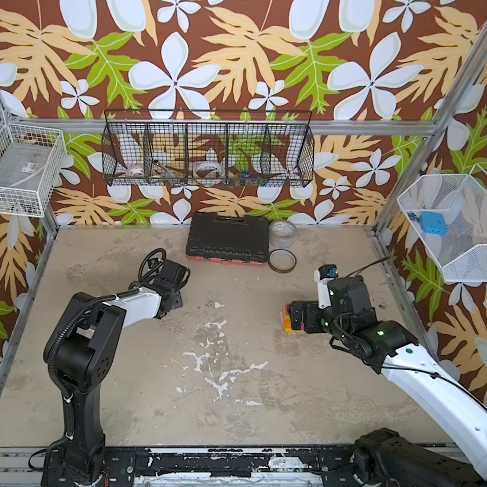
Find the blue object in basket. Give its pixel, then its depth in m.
(430, 222), 0.875 m
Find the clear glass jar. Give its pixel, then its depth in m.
(281, 233), 1.207 m
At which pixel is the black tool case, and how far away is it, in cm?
(244, 240), 113.7 cm
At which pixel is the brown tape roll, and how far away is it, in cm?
(280, 260), 112.3 cm
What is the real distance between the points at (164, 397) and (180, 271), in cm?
32.3
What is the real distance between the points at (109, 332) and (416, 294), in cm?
98.2
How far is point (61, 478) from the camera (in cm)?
74.3
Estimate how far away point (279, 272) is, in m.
1.105
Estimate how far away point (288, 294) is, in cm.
102.0
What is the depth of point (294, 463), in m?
0.769
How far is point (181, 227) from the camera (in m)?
1.267
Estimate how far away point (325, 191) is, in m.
1.155
